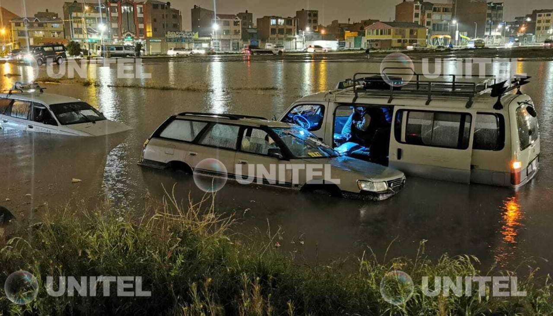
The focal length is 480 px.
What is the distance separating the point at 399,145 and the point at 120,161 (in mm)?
6459

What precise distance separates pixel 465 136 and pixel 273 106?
457 inches

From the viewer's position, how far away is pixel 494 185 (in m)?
8.59

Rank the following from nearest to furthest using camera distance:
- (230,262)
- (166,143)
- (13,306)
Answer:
(13,306) < (230,262) < (166,143)

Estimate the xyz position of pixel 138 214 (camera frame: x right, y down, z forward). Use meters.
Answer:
(-2.20, 0.89, 7.57)

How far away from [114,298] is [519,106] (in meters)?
7.33

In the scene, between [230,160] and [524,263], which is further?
[230,160]

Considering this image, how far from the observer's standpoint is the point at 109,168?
10617mm

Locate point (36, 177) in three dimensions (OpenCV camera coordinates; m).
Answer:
(-4.88, 0.40, 9.70)

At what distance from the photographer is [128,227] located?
16.7 feet

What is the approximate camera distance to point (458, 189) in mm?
8641

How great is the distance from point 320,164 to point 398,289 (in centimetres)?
443

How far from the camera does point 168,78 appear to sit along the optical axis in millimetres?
34344

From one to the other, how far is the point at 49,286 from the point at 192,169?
17.5 ft

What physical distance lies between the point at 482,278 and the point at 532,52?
63216 mm

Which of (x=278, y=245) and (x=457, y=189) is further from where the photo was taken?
(x=457, y=189)

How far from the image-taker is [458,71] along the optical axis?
108 ft

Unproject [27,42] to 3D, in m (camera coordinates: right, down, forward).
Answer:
(-31.58, -14.71, 60.44)

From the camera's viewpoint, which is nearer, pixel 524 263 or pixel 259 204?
pixel 524 263

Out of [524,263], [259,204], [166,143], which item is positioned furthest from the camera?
[166,143]

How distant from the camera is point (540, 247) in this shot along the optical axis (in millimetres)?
6246

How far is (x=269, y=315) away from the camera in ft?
11.3

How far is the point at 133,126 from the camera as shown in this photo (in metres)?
16.1
